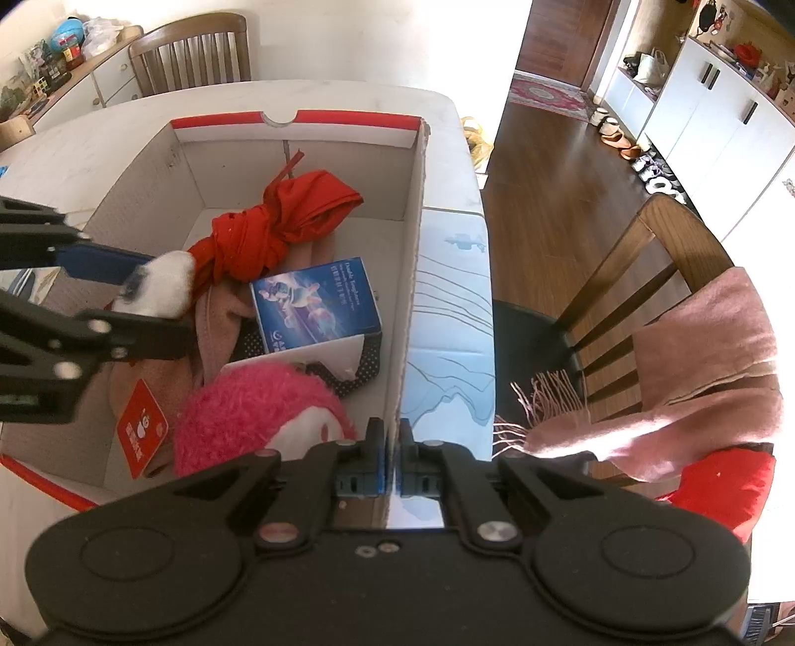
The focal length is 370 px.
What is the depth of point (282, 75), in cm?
97.7
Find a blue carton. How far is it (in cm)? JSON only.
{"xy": [318, 303], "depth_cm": 22.6}
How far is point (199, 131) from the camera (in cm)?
23.5
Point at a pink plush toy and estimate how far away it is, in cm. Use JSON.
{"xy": [255, 407], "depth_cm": 15.1}
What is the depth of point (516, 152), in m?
1.58
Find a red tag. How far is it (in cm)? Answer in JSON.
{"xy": [142, 429], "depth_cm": 17.1}
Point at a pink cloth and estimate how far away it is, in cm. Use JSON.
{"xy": [705, 362], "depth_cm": 31.9}
